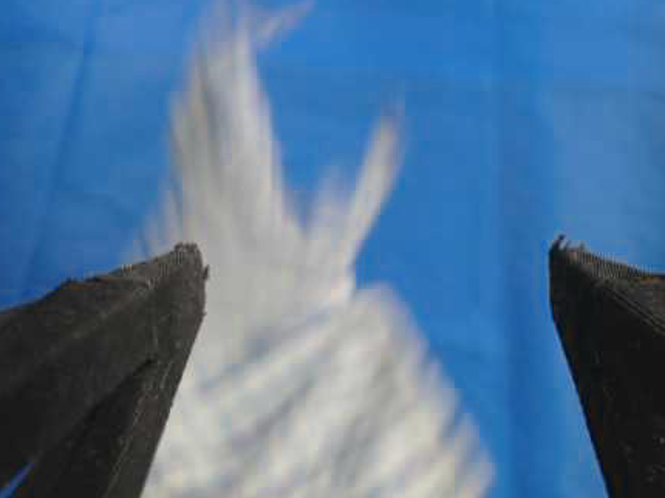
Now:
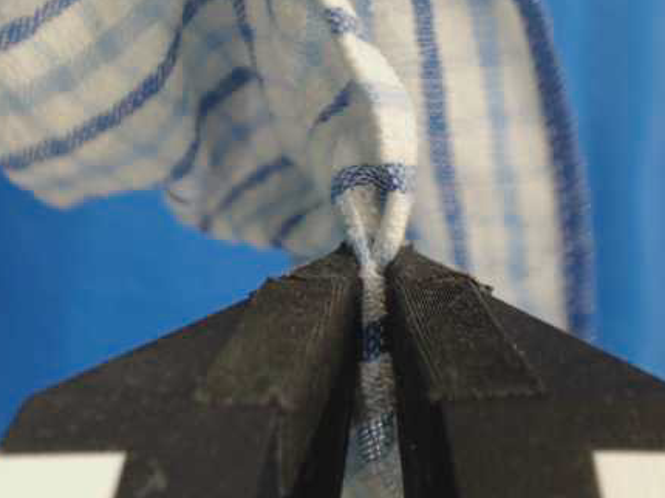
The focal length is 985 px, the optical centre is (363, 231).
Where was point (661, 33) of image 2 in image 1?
[566, 210]
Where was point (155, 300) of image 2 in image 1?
hidden
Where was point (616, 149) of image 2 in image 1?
[533, 308]
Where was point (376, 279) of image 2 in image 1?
moved
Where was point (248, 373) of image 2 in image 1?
on the gripper
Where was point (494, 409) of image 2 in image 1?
on the gripper
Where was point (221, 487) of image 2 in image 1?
on the gripper
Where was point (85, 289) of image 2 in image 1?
hidden
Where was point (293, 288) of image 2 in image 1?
on the gripper
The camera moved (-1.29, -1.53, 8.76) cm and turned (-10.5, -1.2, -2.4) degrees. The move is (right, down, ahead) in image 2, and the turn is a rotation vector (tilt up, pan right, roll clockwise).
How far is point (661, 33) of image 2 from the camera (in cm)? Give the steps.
Match in image 1: (566, 210)
Lens distortion: small
Corrected for the turn = (566, 210) rotated by (10.5, 1.2, 2.4) degrees = (597, 35)
Disparity in x = 597 - 661 = -64 px
Pixels from centre = 597 - 363 = 234 px
Depth = (focal length · move right - pixels from centre · move ahead) / disparity = (985 · (-1.29) - 234 · 8.76) / (-64) = (-1270.65 - 2049.84) / (-64) = -3320.49 / (-64) = 51.9 cm
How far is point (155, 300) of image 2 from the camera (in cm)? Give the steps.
Match in image 1: hidden, so can't triangulate
Estimated depth ≈ 44.1 cm
